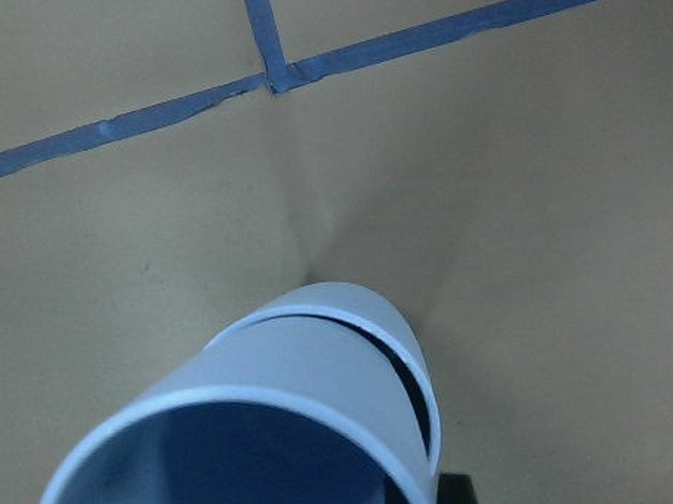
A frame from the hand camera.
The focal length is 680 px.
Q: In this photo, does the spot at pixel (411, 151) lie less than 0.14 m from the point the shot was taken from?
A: No
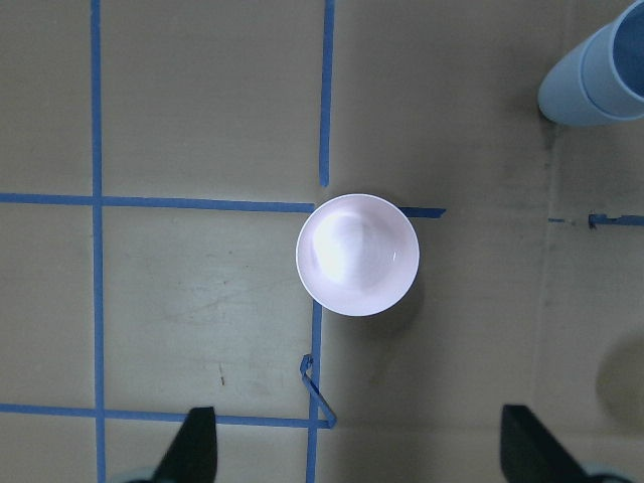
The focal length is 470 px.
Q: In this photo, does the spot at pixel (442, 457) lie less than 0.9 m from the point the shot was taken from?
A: Yes
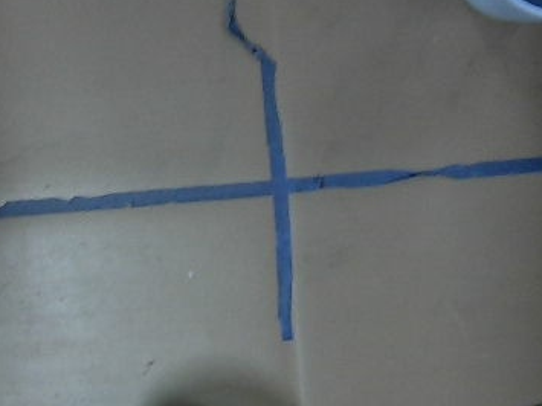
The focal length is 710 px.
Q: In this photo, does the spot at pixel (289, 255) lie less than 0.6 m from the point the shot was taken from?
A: Yes
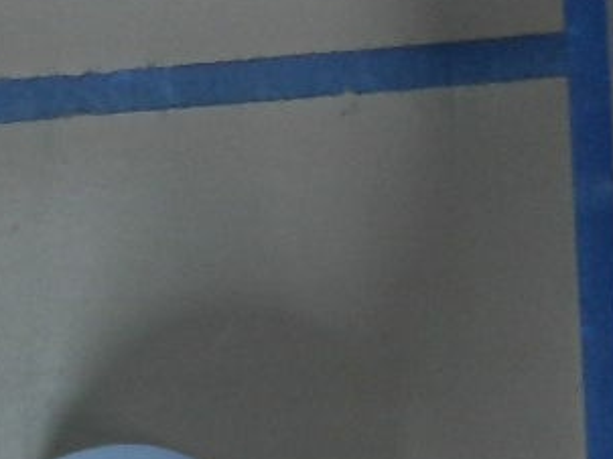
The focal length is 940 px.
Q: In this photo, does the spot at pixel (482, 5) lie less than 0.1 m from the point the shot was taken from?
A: No
